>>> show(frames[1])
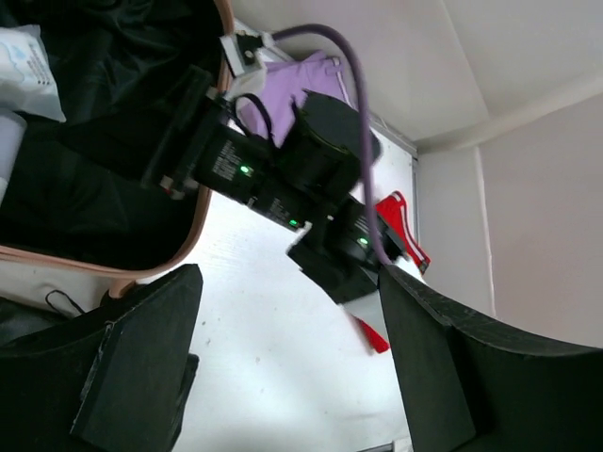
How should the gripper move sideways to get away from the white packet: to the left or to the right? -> Right.
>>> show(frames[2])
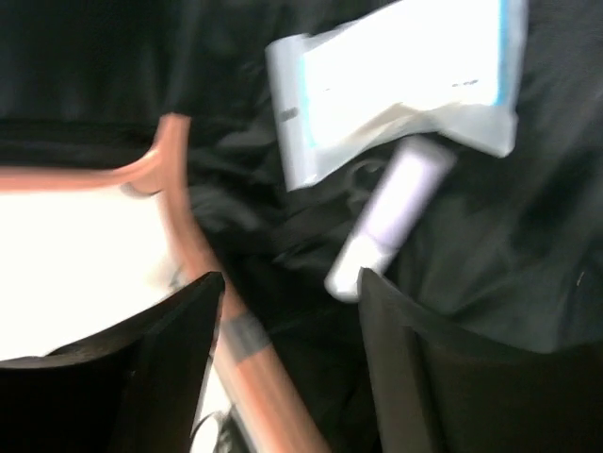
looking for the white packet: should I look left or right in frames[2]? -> Right.
